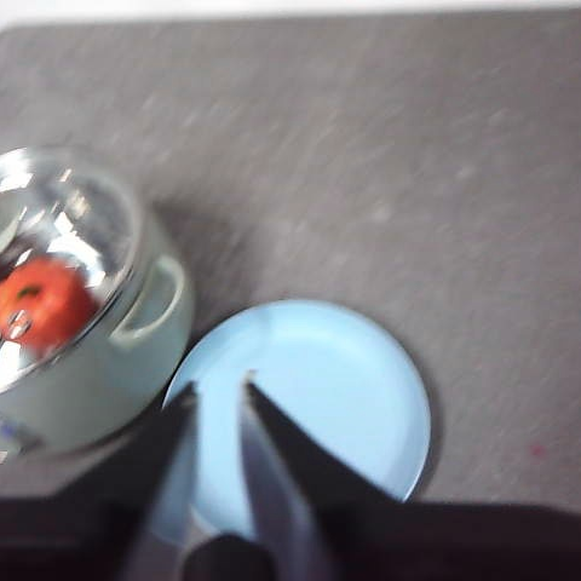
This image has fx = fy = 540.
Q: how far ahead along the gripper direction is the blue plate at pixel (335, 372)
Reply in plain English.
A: The forward distance from the fingertips along the gripper's pointing direction to the blue plate at pixel (335, 372) is 0.269 meters.
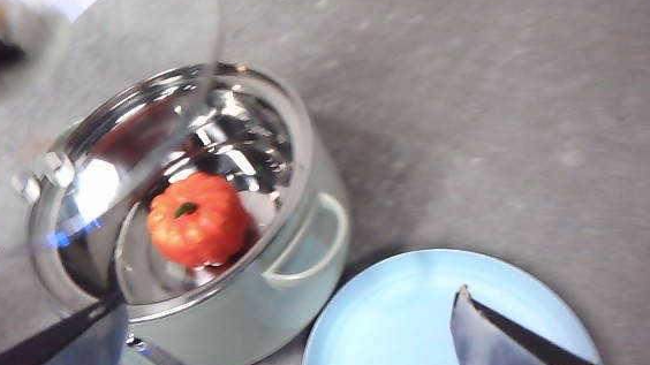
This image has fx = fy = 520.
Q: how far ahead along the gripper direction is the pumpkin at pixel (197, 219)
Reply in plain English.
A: The forward distance from the fingertips along the gripper's pointing direction to the pumpkin at pixel (197, 219) is 0.253 meters.
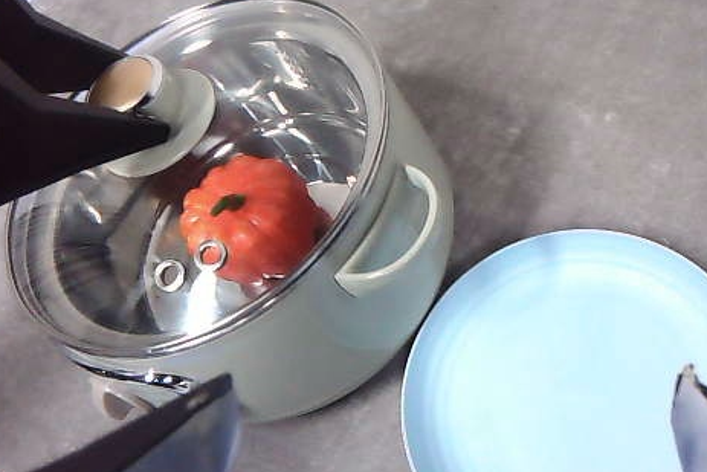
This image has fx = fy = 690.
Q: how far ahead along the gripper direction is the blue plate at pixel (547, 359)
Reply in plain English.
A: The forward distance from the fingertips along the gripper's pointing direction to the blue plate at pixel (547, 359) is 0.247 meters.
